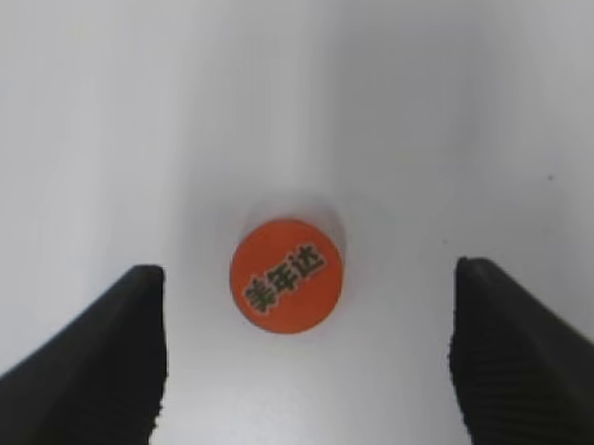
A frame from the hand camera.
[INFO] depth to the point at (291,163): 0.166 m
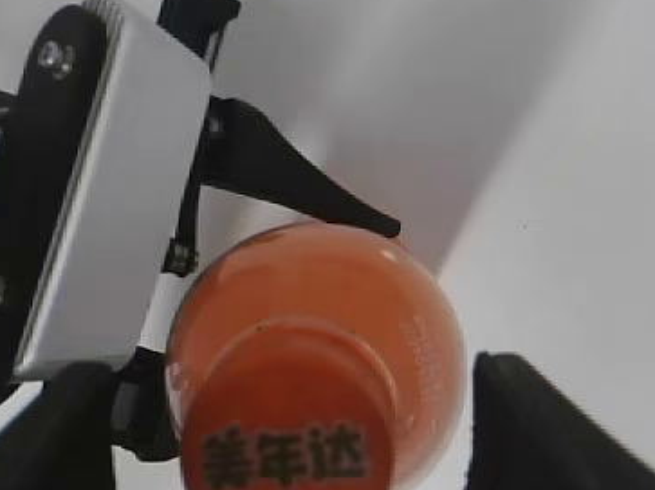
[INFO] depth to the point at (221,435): 0.118 m
